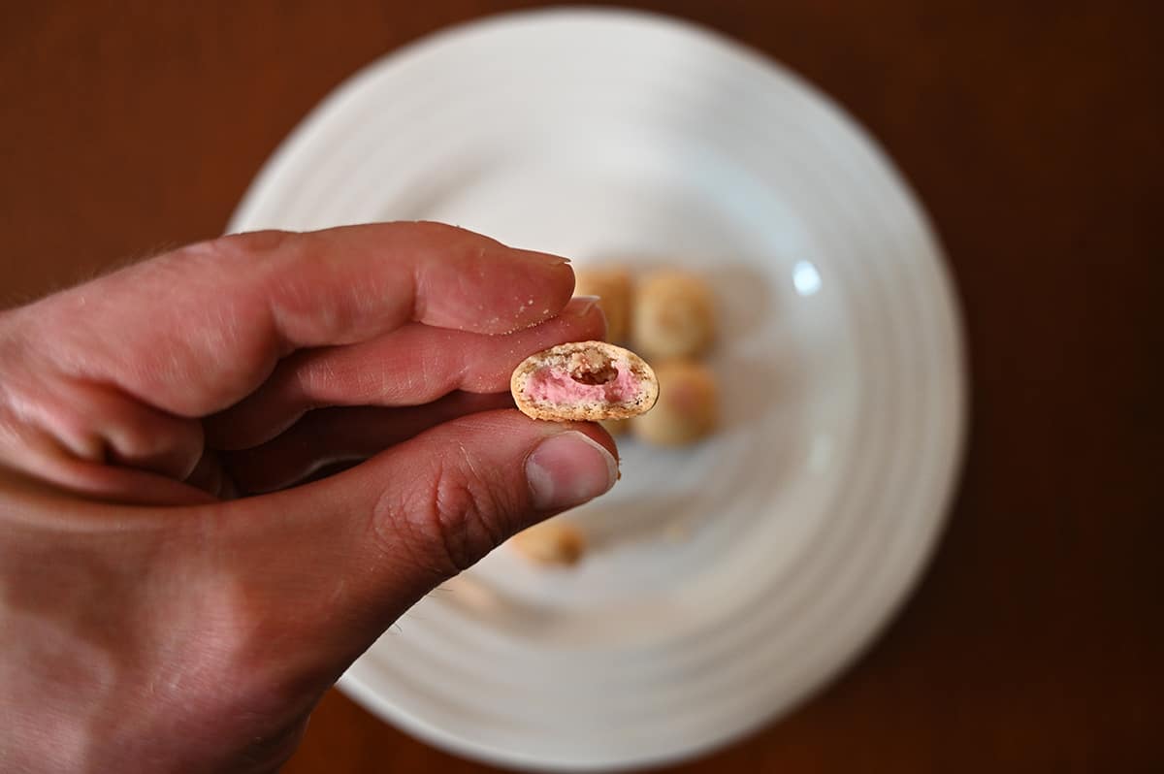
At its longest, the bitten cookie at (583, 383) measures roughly 2.6 centimetres.
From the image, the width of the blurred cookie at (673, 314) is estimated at 2.4 centimetres.
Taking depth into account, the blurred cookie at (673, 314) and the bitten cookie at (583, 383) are 10.4 centimetres apart.
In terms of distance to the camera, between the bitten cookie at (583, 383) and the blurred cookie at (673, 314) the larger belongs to the blurred cookie.
